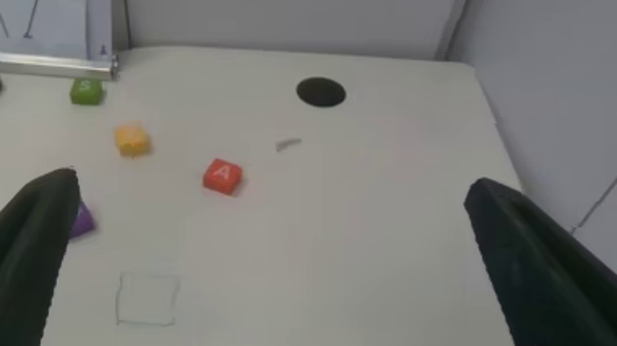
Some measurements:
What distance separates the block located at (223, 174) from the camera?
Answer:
51.2 cm
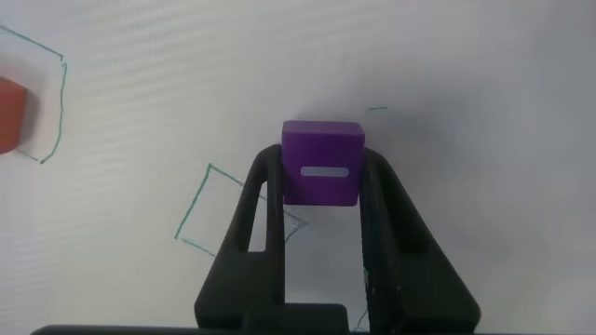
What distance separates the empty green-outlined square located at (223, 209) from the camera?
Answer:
14.3 cm
